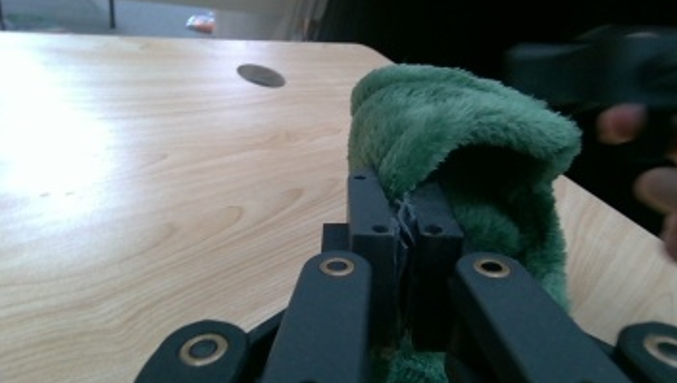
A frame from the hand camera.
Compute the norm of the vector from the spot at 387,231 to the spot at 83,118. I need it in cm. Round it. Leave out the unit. 27
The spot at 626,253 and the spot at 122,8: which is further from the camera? spot at 122,8
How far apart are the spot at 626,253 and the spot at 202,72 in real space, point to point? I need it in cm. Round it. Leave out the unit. 43
